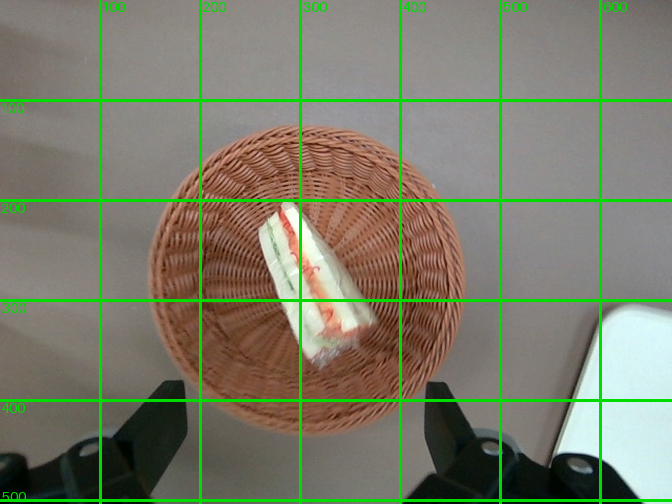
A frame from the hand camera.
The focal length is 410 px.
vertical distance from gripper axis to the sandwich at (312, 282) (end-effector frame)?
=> up: 0.4 centimetres
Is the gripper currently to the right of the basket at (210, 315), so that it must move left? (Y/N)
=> Y
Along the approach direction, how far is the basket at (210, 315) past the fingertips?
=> 25.7 centimetres
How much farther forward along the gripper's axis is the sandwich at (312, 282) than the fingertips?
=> 16.8 centimetres
